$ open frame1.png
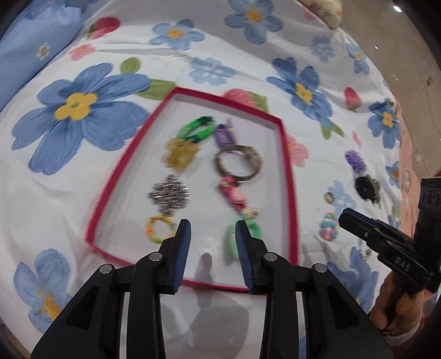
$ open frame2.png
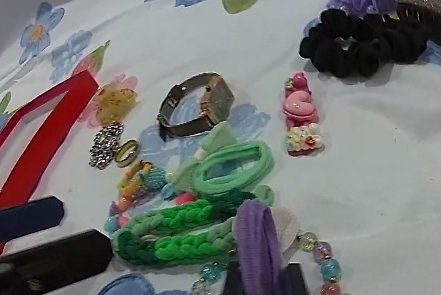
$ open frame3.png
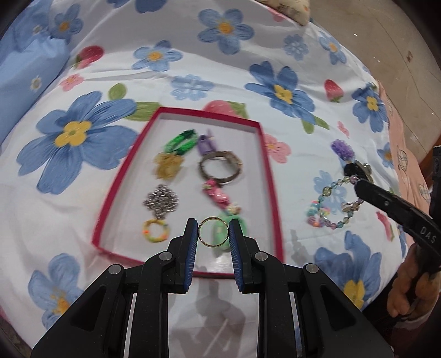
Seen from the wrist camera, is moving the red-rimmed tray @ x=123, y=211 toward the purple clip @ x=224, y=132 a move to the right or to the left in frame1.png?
right

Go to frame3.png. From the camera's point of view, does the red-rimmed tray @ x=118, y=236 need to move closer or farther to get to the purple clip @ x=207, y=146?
farther

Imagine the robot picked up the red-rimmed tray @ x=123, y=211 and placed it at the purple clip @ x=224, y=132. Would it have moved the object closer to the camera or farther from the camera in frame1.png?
farther

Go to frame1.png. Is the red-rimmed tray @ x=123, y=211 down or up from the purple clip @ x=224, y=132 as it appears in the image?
down

